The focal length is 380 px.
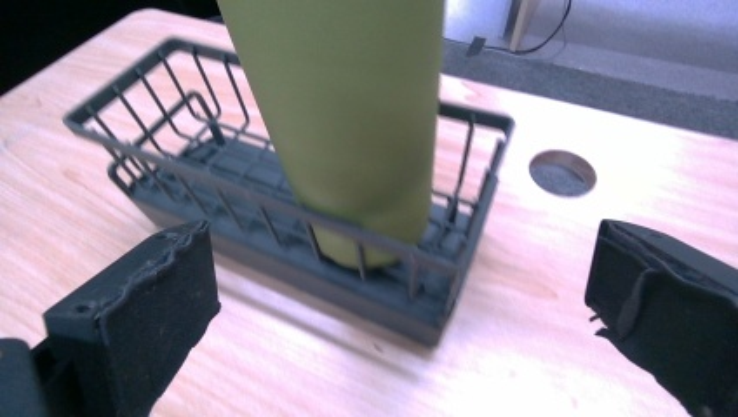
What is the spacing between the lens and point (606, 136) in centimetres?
31.4

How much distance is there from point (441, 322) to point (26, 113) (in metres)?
0.47

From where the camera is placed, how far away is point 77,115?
217 mm

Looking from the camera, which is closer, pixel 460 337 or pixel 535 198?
pixel 460 337

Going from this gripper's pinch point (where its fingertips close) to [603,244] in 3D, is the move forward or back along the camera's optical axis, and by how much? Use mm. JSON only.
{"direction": "back", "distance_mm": 33}

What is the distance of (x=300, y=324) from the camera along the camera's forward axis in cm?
23.8

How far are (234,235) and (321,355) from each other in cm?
9.1

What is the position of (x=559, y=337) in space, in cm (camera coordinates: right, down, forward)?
(11.3, 7.7, 22.3)

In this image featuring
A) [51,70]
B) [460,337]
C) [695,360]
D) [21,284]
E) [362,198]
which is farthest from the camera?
[51,70]

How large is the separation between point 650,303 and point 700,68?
5.755 ft

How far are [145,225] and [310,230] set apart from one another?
0.18 meters

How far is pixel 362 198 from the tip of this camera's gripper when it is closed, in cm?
4.7

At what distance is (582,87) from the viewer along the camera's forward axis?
136.6 centimetres

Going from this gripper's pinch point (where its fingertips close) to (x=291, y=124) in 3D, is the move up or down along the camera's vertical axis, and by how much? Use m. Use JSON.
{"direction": "up", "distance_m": 0.036}

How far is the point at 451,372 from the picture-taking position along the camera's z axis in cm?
21.6

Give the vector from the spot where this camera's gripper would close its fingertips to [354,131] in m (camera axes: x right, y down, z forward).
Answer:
(-0.014, -0.033, 0.017)

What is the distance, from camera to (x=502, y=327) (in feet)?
0.75

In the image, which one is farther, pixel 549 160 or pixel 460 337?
pixel 549 160

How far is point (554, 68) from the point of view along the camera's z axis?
1.45 meters

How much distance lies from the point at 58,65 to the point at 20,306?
32.3 cm

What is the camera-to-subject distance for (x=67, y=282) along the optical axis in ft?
0.89

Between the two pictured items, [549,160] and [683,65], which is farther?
[683,65]

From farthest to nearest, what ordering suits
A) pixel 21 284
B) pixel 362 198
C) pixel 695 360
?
pixel 21 284
pixel 362 198
pixel 695 360

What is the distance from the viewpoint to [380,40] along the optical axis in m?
0.11

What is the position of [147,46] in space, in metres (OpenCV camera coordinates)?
(-0.267, -0.196, 0.453)

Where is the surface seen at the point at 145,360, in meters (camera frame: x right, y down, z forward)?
(-0.038, 0.026, 0.064)

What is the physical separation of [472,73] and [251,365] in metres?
1.47
